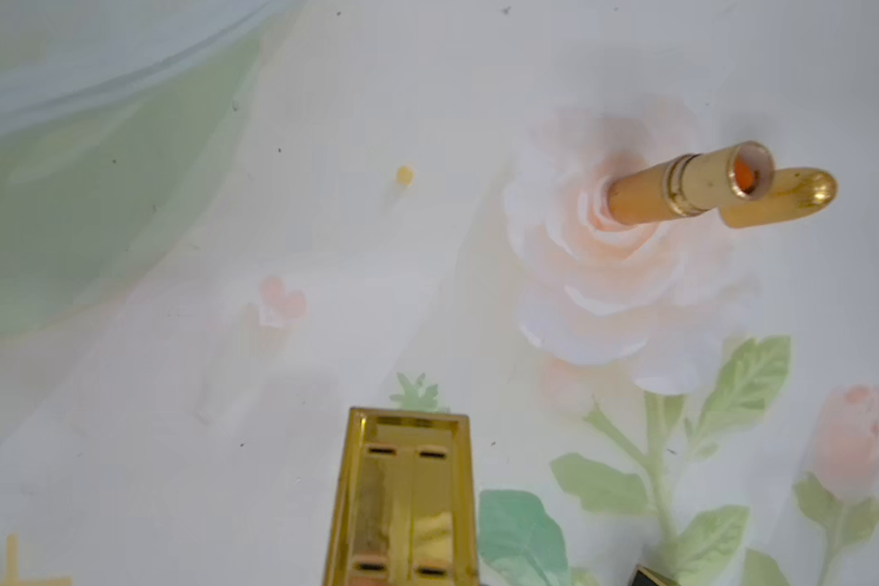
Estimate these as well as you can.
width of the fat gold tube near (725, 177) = 0.018 m
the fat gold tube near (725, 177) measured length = 0.059 m
